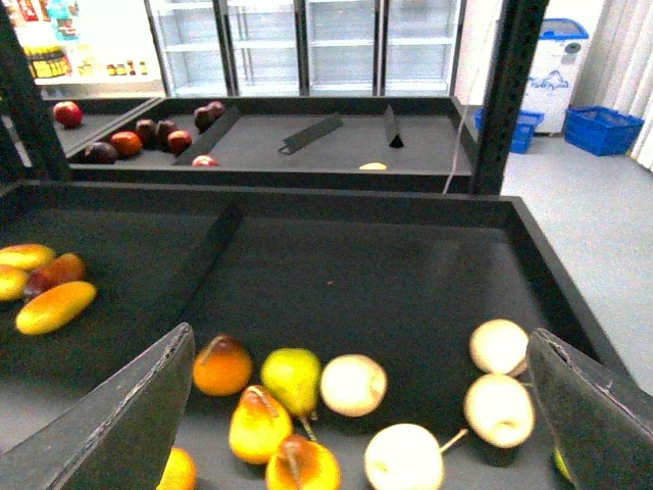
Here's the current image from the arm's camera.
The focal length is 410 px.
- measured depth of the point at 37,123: 98.3cm.
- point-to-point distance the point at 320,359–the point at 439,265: 32.1cm.
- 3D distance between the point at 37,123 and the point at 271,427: 98.0cm.
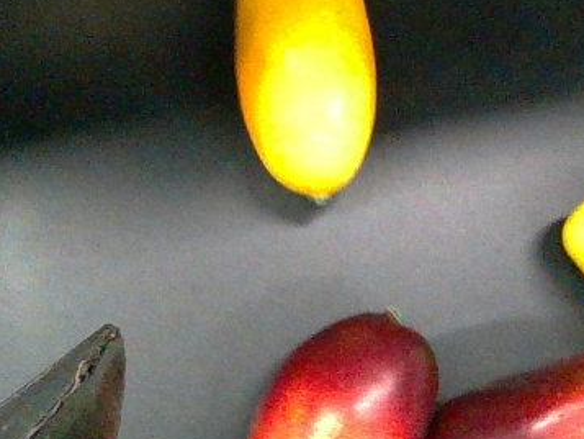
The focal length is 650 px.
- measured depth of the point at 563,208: 31.1cm.
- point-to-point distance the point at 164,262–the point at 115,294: 2.4cm.
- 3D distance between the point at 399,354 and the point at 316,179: 7.7cm.
